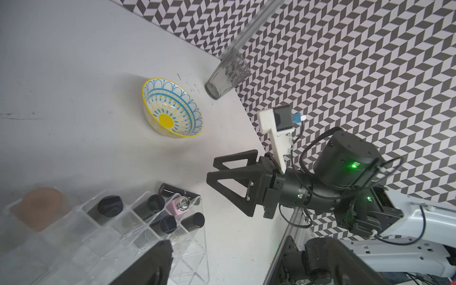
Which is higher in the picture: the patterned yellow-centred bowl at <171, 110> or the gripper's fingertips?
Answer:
the patterned yellow-centred bowl at <171, 110>
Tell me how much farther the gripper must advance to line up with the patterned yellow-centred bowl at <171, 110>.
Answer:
11.6 in
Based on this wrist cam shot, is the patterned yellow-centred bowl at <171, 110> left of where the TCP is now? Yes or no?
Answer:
yes
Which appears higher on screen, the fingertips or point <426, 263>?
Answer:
the fingertips
